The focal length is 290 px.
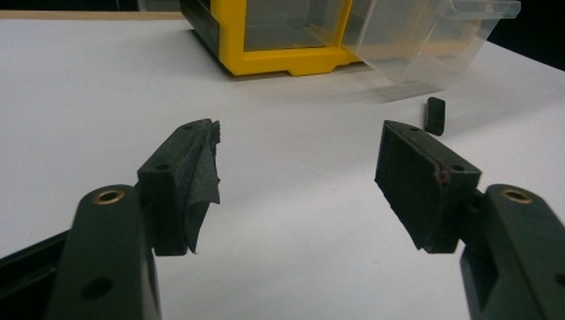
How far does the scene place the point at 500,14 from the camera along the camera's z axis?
26.3 centimetres

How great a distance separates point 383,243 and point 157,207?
134 mm

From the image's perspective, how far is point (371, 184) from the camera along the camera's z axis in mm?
204

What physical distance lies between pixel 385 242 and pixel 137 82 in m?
0.239

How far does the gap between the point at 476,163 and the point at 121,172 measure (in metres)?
0.273

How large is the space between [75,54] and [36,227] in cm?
20.7

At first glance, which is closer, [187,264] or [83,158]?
[187,264]

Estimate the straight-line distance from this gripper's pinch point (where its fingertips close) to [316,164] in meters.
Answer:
0.105

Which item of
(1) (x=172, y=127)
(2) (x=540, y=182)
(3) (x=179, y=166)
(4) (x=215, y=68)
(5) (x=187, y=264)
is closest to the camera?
(3) (x=179, y=166)

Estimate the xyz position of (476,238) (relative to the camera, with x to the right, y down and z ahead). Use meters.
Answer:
(0.049, 0.020, 0.073)

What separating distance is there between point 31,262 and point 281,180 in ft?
0.466

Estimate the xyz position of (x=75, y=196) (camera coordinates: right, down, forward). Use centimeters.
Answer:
(-11.3, 2.0, 15.7)

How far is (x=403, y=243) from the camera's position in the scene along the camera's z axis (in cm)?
17.0

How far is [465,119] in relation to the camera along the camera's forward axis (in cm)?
30.4

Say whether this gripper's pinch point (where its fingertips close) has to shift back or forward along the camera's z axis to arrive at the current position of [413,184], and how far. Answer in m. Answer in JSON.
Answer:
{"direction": "back", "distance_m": 0.018}

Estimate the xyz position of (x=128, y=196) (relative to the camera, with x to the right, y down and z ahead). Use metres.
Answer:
(-0.038, 0.009, 0.072)

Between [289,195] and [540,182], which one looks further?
[540,182]

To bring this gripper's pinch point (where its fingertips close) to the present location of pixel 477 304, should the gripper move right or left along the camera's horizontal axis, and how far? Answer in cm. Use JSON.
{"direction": "right", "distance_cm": 4.1}

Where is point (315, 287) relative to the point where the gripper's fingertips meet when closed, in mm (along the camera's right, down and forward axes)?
(11, 67, 34)

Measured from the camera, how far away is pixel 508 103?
1.161 ft

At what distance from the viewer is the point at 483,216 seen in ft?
0.235

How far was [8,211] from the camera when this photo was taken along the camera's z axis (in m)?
0.145

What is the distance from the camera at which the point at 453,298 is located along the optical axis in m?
0.150

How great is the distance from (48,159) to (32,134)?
3.1 cm

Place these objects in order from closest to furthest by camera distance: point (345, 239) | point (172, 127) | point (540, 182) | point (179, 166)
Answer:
point (179, 166)
point (345, 239)
point (172, 127)
point (540, 182)

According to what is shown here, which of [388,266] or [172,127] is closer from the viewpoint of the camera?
[388,266]

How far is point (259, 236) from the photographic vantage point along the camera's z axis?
0.519ft
